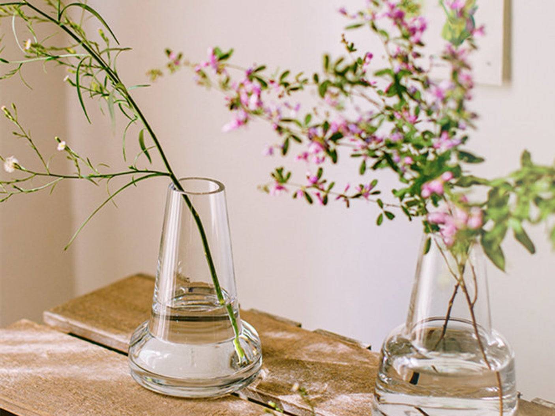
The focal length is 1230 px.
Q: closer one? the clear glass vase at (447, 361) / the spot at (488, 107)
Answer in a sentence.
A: Between the clear glass vase at (447, 361) and the spot at (488, 107), the one closer to the camera is the clear glass vase at (447, 361).
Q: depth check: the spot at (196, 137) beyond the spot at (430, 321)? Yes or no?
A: yes
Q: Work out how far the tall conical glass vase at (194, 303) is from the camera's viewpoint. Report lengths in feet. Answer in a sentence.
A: The tall conical glass vase at (194, 303) sits 4.2ft from the camera.
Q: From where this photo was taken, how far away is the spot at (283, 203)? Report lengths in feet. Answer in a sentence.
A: In this image, the depth of the spot at (283, 203) is roughly 5.8ft.
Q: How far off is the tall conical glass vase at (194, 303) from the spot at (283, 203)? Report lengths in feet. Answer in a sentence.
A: The real-world distance between the spot at (283, 203) and the tall conical glass vase at (194, 303) is approximately 1.7ft.
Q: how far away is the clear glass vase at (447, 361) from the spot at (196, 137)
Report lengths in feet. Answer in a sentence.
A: The segment joining the spot at (196, 137) and the clear glass vase at (447, 361) has a length of 2.5ft.
